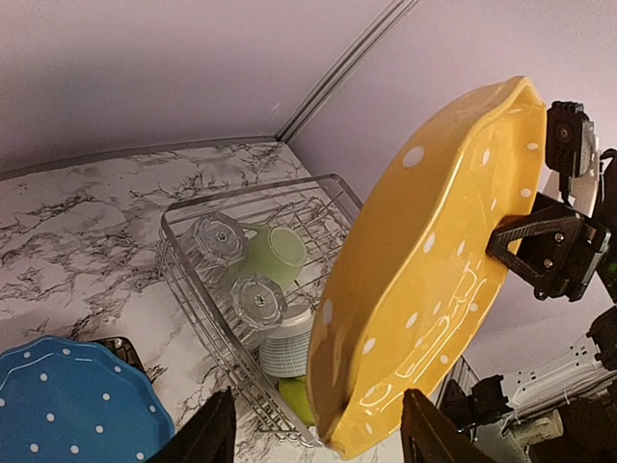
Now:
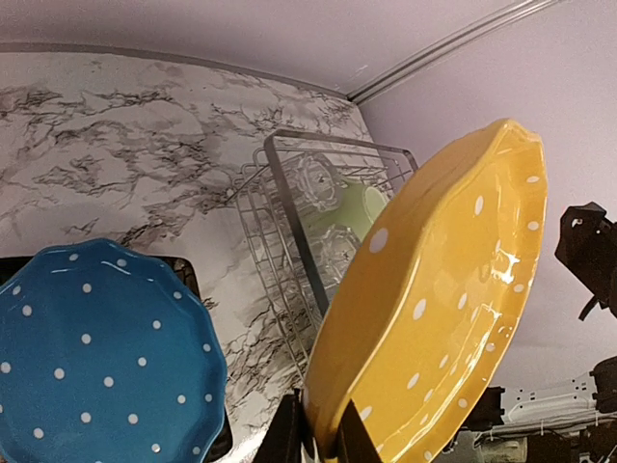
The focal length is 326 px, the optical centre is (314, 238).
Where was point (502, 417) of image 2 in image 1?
[508, 404]
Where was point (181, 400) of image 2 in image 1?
[140, 457]
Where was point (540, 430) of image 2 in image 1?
[565, 400]
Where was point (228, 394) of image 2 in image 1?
hidden
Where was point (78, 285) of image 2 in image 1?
[36, 375]
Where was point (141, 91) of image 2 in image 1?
[64, 199]
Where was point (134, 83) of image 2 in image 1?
[57, 193]
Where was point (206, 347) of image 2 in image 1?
[152, 409]
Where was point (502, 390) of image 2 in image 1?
[501, 377]
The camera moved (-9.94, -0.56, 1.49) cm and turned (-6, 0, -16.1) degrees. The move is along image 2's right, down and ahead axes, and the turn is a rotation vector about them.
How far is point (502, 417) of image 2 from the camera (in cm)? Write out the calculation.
Same point in image 1: (508, 404)
Lens distortion: too large to triangulate
Depth ~ 48.8 cm
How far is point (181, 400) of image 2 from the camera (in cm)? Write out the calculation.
Same point in image 1: (140, 457)
Lens distortion: too large to triangulate
Depth ~ 22.5 cm
